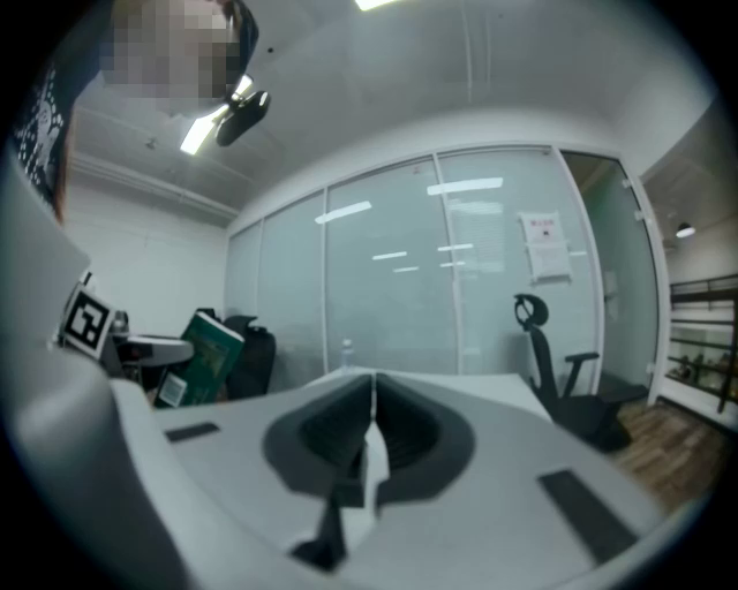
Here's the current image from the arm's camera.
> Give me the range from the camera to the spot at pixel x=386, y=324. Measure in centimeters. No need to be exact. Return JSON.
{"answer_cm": 126}
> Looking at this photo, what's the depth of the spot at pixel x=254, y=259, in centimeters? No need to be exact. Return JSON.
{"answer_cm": 200}
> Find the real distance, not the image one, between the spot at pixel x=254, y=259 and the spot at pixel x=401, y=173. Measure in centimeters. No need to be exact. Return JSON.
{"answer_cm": 204}
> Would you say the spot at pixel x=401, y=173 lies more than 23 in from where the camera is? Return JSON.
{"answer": true}
